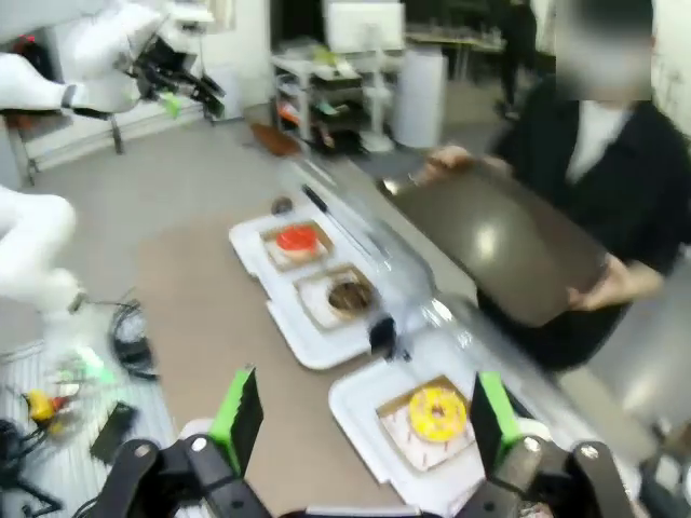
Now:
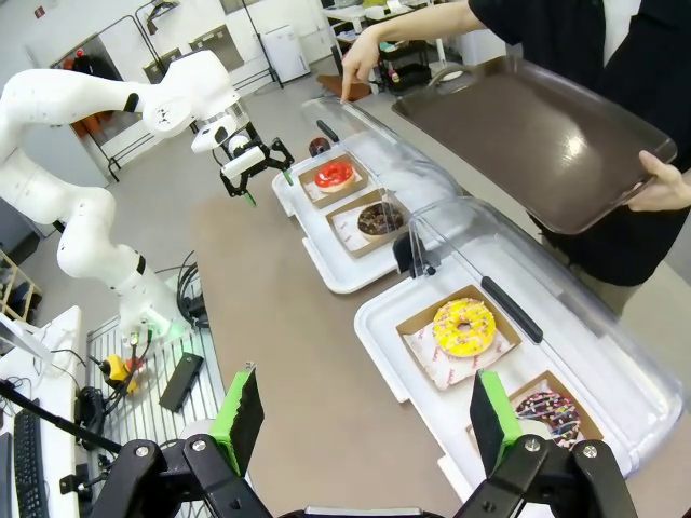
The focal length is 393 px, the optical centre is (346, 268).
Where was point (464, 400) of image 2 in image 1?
[439, 481]
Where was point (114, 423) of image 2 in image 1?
[35, 464]
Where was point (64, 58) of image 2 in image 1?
[13, 41]
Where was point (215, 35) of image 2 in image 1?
hidden
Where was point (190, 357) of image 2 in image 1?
[125, 406]
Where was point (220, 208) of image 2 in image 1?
[171, 248]
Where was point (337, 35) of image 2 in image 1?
[280, 85]
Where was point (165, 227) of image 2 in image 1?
[75, 247]
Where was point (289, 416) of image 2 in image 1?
[262, 491]
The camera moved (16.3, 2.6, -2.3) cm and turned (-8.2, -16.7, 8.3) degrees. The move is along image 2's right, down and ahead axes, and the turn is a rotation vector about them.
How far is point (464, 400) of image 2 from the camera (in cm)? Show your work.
Same point in image 1: (439, 481)
Lens distortion: too large to triangulate
Depth: about 51.2 cm
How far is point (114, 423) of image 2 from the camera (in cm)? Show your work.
Same point in image 1: (35, 464)
Lens distortion: too large to triangulate
Depth: about 81.9 cm
